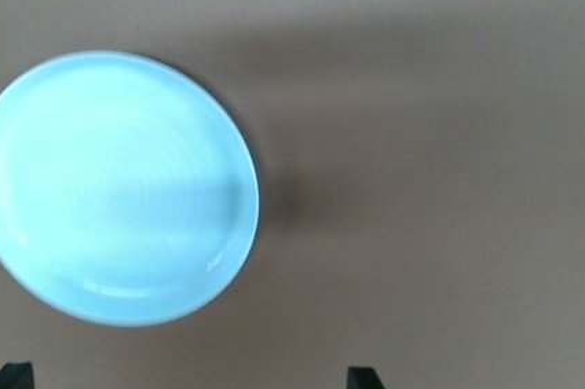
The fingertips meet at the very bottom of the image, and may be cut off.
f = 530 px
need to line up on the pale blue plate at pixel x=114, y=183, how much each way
left by 0.064m, up by 0.039m

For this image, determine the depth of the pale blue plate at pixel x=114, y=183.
0.352m

